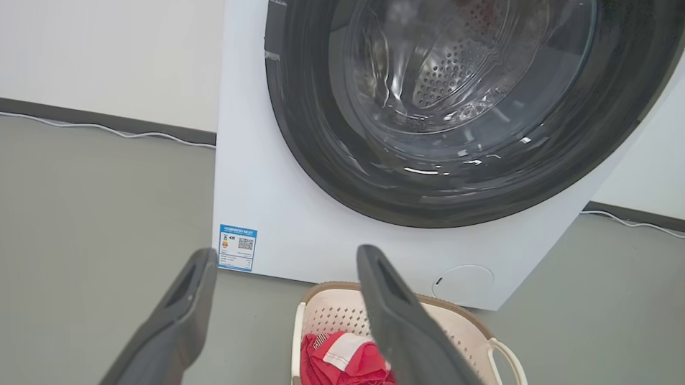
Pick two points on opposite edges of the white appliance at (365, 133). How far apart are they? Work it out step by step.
Physical span: about 61.0 cm
Endpoints: (218, 133), (635, 133)
Span in the image = 635 - 218 = 417 px
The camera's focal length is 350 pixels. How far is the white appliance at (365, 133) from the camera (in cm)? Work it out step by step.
Depth = focal length * physical span / span in the image = 350 * 61.0 / 417 = 51.2 cm
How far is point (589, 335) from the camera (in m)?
0.825
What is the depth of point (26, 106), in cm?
117.4
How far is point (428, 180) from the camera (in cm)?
56.1
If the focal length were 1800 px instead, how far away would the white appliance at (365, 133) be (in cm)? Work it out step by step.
Depth = focal length * physical span / span in the image = 1800 * 61.0 / 417 = 263.3 cm
